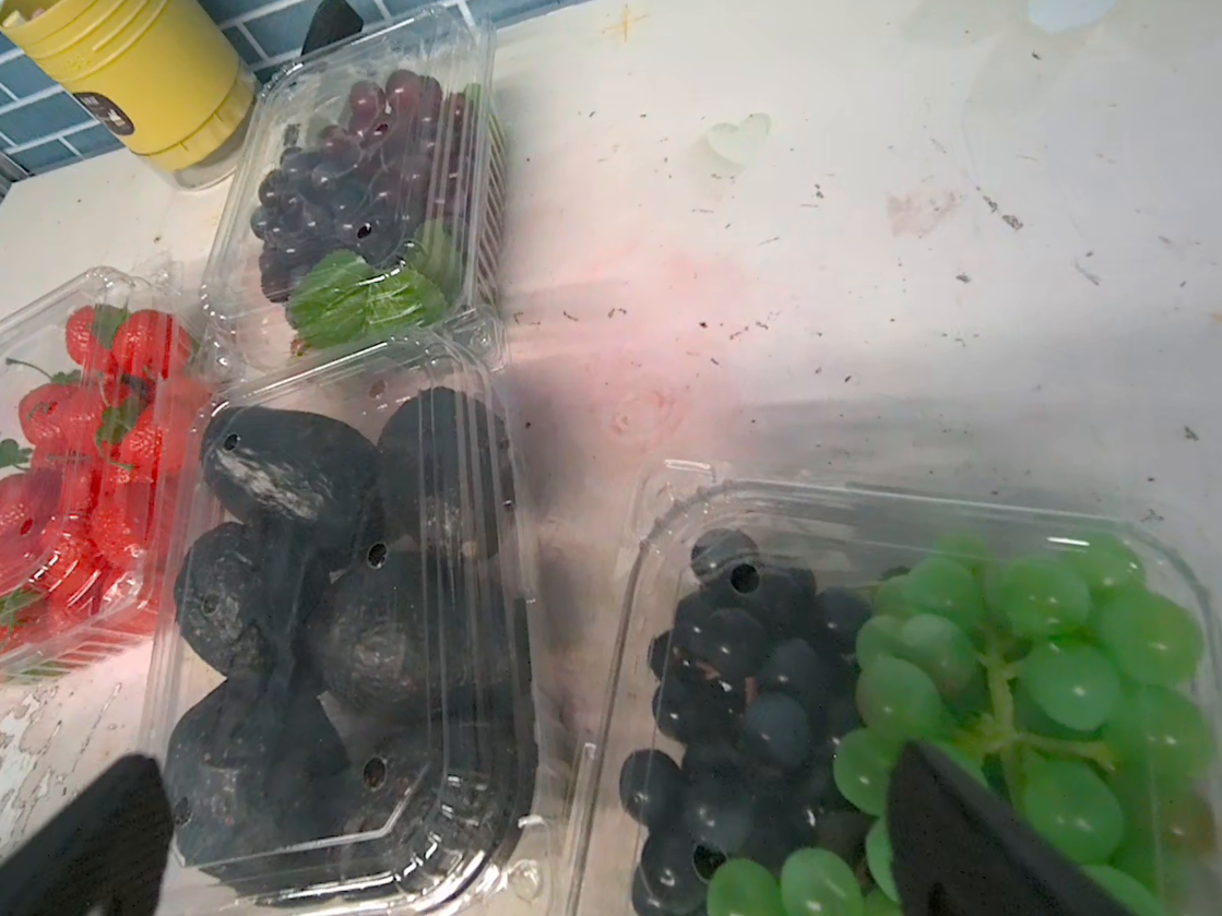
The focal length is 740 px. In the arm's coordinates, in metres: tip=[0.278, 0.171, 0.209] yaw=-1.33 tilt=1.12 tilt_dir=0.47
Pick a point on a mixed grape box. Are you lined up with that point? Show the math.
Mixed grape box: at (834, 621)
Going straight down, the gripper lands at: (718, 846)
Gap right in the picture: about 0.040 m
Gap up in the picture: about 0.051 m
Picture right, in the arm's axes = (cos(yaw), sin(yaw)) = (cos(-1.33), sin(-1.33)) = (0.238, -0.971)
Picture up, in the arm's axes = (-sin(yaw), cos(yaw)) = (0.971, 0.238)
Move = gap right * picture right + gap up * picture up = 0.040 * (0.238, -0.971) + 0.051 * (0.971, 0.238) = (0.059, -0.027) m
Target = tip + move = (0.278, 0.171) + (0.059, -0.027) = (0.337, 0.144) m
Length of the move = sqrt(0.059^2 + (-0.027)^2) = 0.065 m
Lined up (within 0.02 m)? 0.065 >= 0.02, so no
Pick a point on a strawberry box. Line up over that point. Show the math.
Strawberry box: at (62, 453)
Going straight down, the gripper lands at: (718, 846)
Gap right in the picture: about -0.325 m
Gap up in the picture: about 0.174 m
Picture right, in the arm's axes = (cos(yaw), sin(yaw)) = (cos(-1.33), sin(-1.33)) = (0.238, -0.971)
Picture up, in the arm's axes = (-sin(yaw), cos(yaw)) = (0.971, 0.238)
Move = gap right * picture right + gap up * picture up = -0.325 * (0.238, -0.971) + 0.174 * (0.971, 0.238) = (0.092, 0.357) m
Target = tip + move = (0.278, 0.171) + (0.092, 0.357) = (0.370, 0.528) m
Length of the move = sqrt(0.092^2 + 0.357^2) = 0.369 m
Lined up before the move (within 0.02 m)? 0.369 >= 0.02, so no
